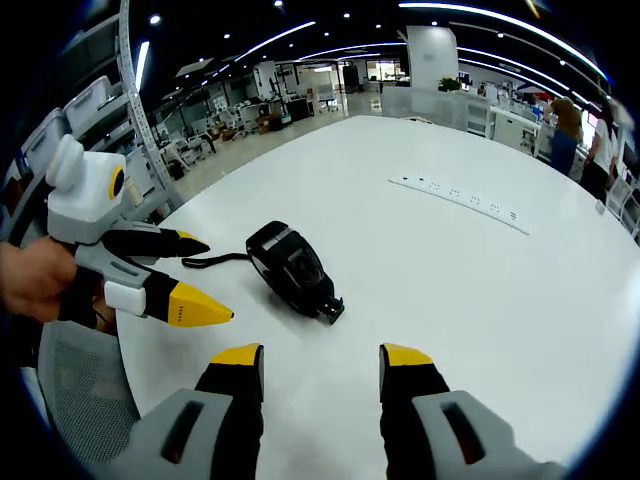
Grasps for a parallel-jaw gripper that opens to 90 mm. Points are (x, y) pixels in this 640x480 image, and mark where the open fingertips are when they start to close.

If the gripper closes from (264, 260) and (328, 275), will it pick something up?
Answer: No

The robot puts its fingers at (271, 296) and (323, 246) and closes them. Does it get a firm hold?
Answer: Yes

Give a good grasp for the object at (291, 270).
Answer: [[253, 289], [310, 236]]

